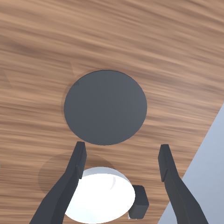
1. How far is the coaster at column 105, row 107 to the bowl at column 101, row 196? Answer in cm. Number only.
16
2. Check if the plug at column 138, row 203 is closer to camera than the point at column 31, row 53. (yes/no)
no
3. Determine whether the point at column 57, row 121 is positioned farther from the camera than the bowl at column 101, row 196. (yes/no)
no
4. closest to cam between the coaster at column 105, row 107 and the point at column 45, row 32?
point at column 45, row 32
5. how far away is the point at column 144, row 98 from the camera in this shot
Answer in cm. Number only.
21
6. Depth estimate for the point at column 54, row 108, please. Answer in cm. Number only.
21
